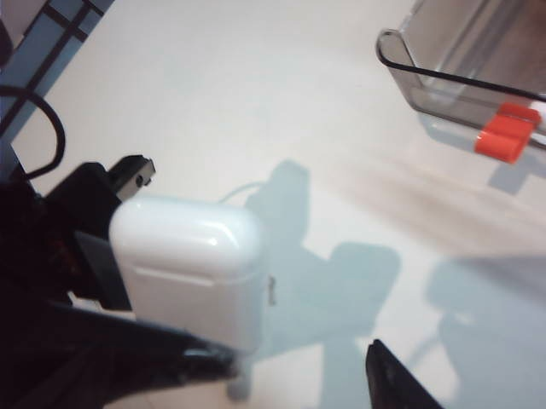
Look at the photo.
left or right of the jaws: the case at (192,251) For the case at (192,251), it's left.
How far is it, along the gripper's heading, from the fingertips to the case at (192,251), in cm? Around 1.2 cm to go.
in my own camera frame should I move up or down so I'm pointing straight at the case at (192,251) Move the hand up.
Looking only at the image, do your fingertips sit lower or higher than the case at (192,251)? In the image, the fingertips appear lower than the case at (192,251).
